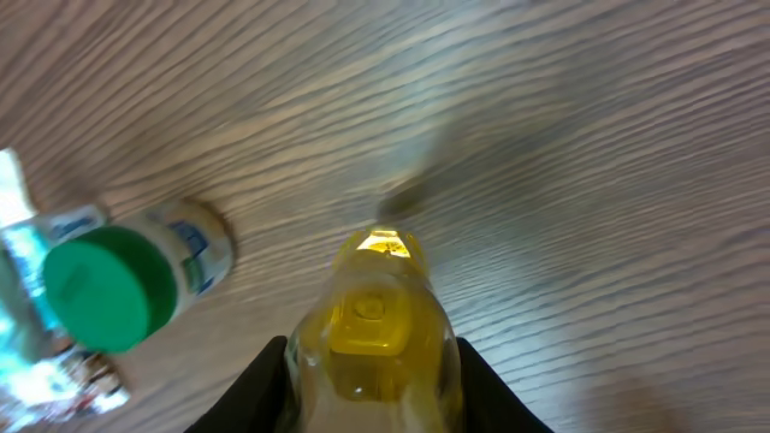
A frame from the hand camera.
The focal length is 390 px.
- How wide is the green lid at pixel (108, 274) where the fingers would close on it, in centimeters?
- I'd estimate 6.7 cm.
